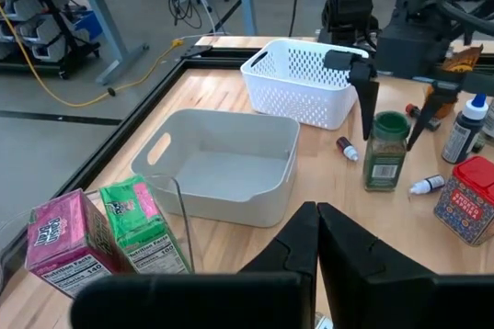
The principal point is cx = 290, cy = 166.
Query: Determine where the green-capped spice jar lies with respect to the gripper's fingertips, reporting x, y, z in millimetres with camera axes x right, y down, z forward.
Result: 106, -32, 251
